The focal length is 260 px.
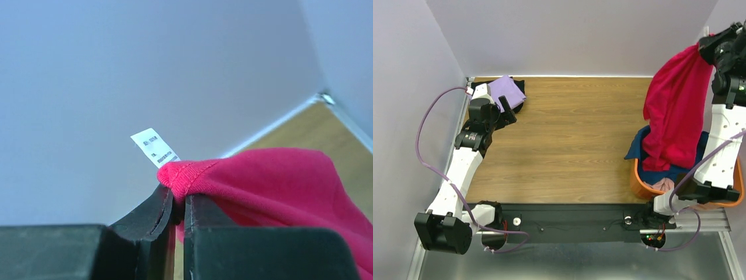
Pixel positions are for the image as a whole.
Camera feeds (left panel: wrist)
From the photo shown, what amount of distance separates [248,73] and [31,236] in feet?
1.938

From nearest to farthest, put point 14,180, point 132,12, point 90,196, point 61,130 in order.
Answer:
point 132,12, point 61,130, point 14,180, point 90,196

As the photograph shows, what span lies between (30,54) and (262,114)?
0.526 meters

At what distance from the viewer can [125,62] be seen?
498 mm

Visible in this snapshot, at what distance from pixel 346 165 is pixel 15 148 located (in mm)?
739

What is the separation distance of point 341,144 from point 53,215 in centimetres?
82.8

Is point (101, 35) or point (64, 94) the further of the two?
point (64, 94)

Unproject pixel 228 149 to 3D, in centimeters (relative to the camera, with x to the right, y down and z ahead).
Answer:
(12.2, 2.7, 76.3)

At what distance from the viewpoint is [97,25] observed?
43.9cm

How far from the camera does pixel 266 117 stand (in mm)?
701

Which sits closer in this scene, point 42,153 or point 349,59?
point 349,59

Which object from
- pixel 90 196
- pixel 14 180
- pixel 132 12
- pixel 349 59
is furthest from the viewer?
pixel 90 196

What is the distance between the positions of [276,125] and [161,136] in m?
0.320

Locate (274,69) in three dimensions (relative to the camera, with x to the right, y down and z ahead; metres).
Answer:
(0.198, -0.159, 0.588)

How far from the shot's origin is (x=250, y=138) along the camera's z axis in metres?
0.749

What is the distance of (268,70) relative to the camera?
0.586m

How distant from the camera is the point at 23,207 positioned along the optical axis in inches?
29.35

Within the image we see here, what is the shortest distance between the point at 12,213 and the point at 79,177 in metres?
0.246

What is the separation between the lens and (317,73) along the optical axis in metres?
0.626

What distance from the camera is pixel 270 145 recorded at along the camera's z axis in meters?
0.715

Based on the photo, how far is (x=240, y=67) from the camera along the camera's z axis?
565 mm

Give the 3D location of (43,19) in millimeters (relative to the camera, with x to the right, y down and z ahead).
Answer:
(-223, -188, 414)

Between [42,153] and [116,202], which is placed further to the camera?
[116,202]
